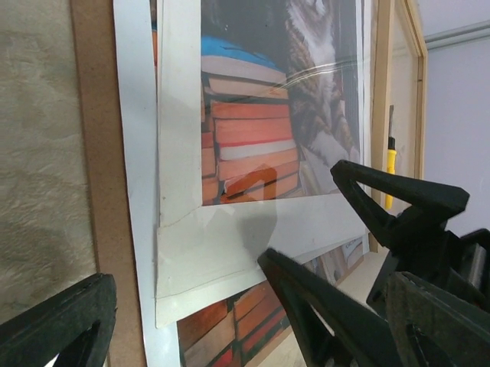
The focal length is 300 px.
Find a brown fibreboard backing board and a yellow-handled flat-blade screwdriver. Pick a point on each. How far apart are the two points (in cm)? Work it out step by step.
Brown fibreboard backing board: pixel (93, 17), depth ≈ 10.4 cm
Yellow-handled flat-blade screwdriver: pixel (392, 152), depth ≈ 40.3 cm
Difference across the image ≈ 25.3 cm
Depth difference = 40.3 - 10.4 = 29.9 cm
Straight-line distance = √(difference across the image² + depth difference²) = √(25.3² + 29.9²) = 39.2 cm
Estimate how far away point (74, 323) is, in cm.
8.0
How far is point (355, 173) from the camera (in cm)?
19.3
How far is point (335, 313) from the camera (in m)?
0.128
